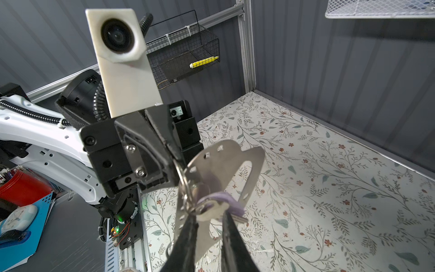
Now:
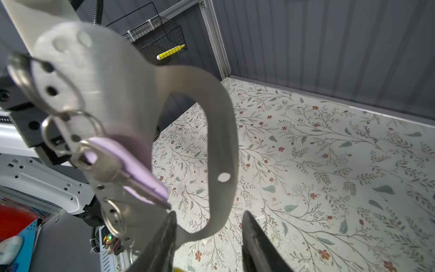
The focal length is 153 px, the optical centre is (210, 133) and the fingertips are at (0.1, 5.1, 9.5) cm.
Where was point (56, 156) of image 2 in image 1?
[117, 188]
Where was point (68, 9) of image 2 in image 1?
[145, 61]
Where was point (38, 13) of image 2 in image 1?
[120, 66]
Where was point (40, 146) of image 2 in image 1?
[108, 182]
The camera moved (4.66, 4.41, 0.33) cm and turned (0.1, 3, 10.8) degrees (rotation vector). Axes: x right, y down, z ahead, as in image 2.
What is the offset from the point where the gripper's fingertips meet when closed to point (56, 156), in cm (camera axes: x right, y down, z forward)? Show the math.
In image 1: (117, 188)
Lens distortion: small
Corrected for the turn = (117, 188) rotated by (-0.1, -3, -10.8) degrees = (118, 208)
Disparity in x = 118 - 56 = 62 px
Pixels from centre = 118 - 210 = -92 px
Depth = (focal length × move right - pixels from centre × move ahead) / disparity = (153 × 4.66 - (-92) × 0.33) / 62 = (712.98 - (-30.36)) / 62 = 743.34 / 62 = 12.0 cm
Right of the camera ≈ -12.2 cm
Down from the camera ≈ 1.7 cm
From the fingertips = (right, down, depth) - fingertips = (-12.2, 1.7, 12.0) - (0.1, 5.1, 9.5) = (-12.3, -3.4, 2.5) cm
Would the fingertips close on that exact spot? no
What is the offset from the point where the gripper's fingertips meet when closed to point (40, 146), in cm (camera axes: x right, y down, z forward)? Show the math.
In image 1: (108, 182)
Lens distortion: small
Corrected for the turn = (108, 182) rotated by (-0.1, -3, -10.8) degrees = (108, 204)
Disparity in x = 108 - 40 = 68 px
Pixels from centre = 108 - 210 = -102 px
Depth = (focal length × move right - pixels from centre × move ahead) / disparity = (153 × 4.66 - (-102) × 0.33) / 68 = (712.98 - (-33.66)) / 68 = 746.64 / 68 = 11.0 cm
Right of the camera = (x - centre x) × depth / focal length = (40 - 210) × 11.0 / 153 = -12.2 cm
Down from the camera = (y - centre y) × depth / focal length = (146 - 133) × 11.0 / 153 = 0.9 cm
From the fingertips = (right, down, depth) - fingertips = (-12.2, 0.9, 11.0) - (0.1, 5.1, 9.5) = (-12.3, -4.2, 1.5) cm
Would the fingertips close on that exact spot? no
